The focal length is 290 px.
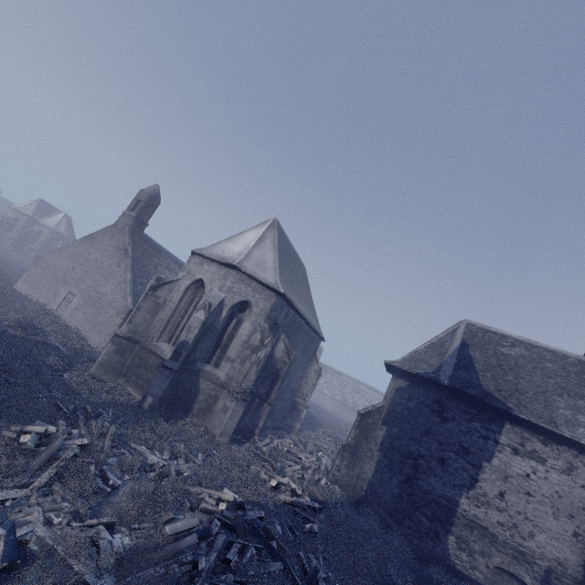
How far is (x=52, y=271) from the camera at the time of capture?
79.9 feet

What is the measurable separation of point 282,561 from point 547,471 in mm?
11408

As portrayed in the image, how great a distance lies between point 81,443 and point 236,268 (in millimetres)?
8872

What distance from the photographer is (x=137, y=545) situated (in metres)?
5.50

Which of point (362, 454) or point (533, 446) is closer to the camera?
point (533, 446)

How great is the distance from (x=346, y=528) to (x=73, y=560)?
9158 millimetres

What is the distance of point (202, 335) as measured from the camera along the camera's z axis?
44.8ft

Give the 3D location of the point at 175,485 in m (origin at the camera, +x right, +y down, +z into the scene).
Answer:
(-3.20, 5.27, 7.97)

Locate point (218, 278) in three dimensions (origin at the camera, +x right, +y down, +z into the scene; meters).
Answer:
(-3.68, -0.70, 14.45)

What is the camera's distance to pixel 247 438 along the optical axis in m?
15.3

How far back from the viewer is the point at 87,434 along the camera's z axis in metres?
8.20

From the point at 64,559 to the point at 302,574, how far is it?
17.2 feet

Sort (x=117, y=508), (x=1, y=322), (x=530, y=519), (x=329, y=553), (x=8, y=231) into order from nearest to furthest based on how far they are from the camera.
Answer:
(x=117, y=508), (x=329, y=553), (x=530, y=519), (x=1, y=322), (x=8, y=231)

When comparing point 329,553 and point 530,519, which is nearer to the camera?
point 329,553

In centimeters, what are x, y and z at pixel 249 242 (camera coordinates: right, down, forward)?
(-235, -275, 1616)

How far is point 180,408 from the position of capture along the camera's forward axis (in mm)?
13203

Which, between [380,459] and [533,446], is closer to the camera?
[533,446]

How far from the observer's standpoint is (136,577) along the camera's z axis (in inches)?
193

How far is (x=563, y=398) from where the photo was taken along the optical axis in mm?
13133

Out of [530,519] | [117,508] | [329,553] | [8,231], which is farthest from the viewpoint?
[8,231]

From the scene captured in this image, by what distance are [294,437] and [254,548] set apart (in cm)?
1418

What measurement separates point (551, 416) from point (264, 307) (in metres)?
13.4

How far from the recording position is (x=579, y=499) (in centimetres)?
1120
